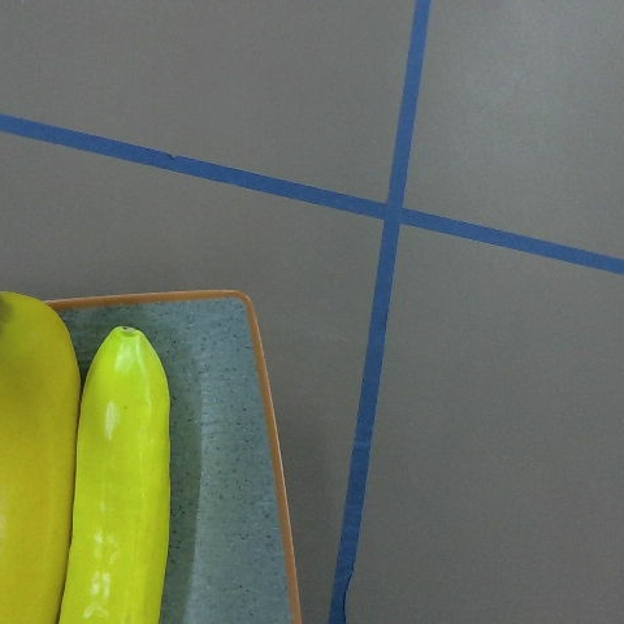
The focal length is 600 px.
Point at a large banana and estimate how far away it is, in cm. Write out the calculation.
Position in the image: (122, 484)
Edges: (76, 473), (169, 482)
Span in pixels = sqrt((169 - 76)^2 + (482 - 473)^2) = 93 px
Actual span ≈ 3.8 cm
Distance = focal length * actual span / span in pixels = 600 * 3.8 / 93 = 24.5 cm
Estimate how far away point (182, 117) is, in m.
0.351
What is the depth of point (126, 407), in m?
0.246
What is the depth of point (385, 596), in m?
0.324
